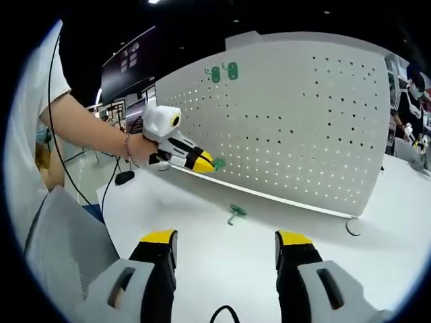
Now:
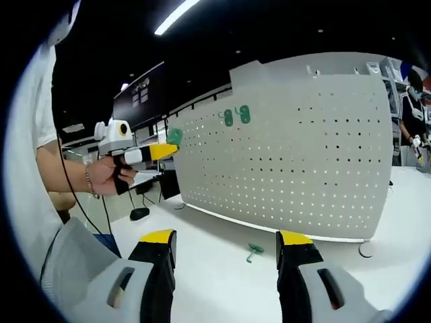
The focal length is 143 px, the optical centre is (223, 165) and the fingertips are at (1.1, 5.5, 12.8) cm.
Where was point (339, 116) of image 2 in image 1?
[334, 94]
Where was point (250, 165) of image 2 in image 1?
[237, 129]
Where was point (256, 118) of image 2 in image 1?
[245, 76]
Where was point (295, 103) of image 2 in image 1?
[288, 70]
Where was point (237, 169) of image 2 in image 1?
[223, 131]
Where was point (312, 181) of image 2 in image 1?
[301, 153]
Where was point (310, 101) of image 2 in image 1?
[305, 70]
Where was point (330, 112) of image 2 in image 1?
[326, 86]
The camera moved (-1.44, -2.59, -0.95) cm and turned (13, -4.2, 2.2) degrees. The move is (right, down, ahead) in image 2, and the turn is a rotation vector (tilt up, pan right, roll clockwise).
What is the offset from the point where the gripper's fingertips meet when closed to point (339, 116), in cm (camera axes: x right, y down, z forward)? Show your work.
Same point in image 1: (334, 94)
Lens distortion: too large to triangulate
Depth ≈ 19.6 cm
Right of the camera ≈ 22.4 cm
Down from the camera ≈ -9.5 cm
From the fingertips = (right, down, depth) − fingertips = (22.4, -9.5, 19.6) − (1.1, 5.5, 12.8) = (21.3, -15.0, 6.8) cm
Would the fingertips close on that exact spot? no
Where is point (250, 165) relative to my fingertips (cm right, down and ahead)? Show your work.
Same point in image 1: (237, 129)
Lens distortion: small
Corrected for the turn = (237, 129) rotated by (-13, 4.2, -2.2) degrees = (246, 161)
Shift in x = 246 − 250 = -4 px, too small to triangulate
Depth ≈ 35.7 cm
Right of the camera = (x − centre x) × depth ÷ focal length = (250 − 223) × 35.7 ÷ 143 = 6.7 cm
Down from the camera = (y − centre y) × depth ÷ focal length = (165 − 165) × 35.7 ÷ 143 = 0.0 cm
From the fingertips = (right, down, depth) − fingertips = (6.7, 0.0, 35.7) − (1.1, 5.5, 12.8) = (5.6, -5.5, 22.9) cm
Would the fingertips close on that exact spot? no
